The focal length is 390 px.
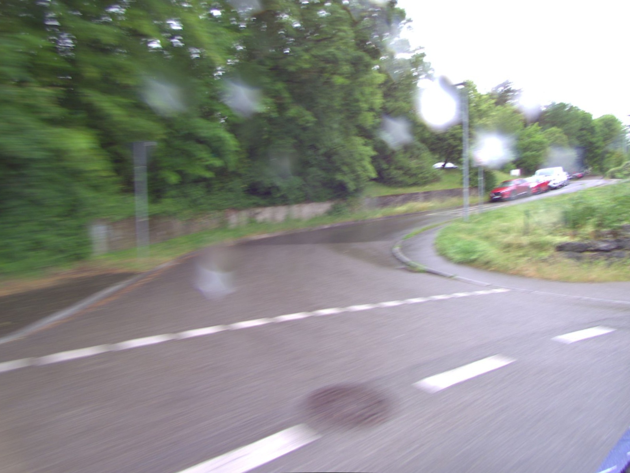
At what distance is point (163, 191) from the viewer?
1470 centimetres

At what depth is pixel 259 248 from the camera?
1434 centimetres

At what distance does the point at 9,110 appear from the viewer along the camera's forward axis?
21.7 feet

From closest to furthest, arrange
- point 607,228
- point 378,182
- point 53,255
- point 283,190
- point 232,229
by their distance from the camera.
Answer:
point 53,255, point 607,228, point 232,229, point 283,190, point 378,182

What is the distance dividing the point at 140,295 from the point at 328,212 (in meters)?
18.0

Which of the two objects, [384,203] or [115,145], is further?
[384,203]

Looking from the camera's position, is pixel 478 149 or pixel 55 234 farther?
pixel 478 149

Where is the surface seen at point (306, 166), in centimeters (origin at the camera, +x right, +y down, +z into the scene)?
(-50, -446, 2573)

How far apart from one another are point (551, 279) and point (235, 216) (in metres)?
13.5

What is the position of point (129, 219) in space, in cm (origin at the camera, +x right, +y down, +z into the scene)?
(-557, -49, 1199)

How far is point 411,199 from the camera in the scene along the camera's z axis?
90.8 feet

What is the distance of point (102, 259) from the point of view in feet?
31.0

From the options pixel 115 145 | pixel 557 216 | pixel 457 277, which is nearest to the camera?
pixel 457 277

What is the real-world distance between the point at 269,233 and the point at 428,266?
9265 millimetres

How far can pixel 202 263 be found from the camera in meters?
10.7

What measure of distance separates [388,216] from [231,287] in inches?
753

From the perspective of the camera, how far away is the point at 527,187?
30134 mm

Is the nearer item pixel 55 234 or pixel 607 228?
pixel 55 234

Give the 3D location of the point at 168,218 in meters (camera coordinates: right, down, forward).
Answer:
(-5.40, -0.65, 14.68)

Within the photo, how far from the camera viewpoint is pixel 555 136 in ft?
195

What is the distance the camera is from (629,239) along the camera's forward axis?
11917mm

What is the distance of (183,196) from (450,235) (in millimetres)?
10324

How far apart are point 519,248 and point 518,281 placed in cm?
209
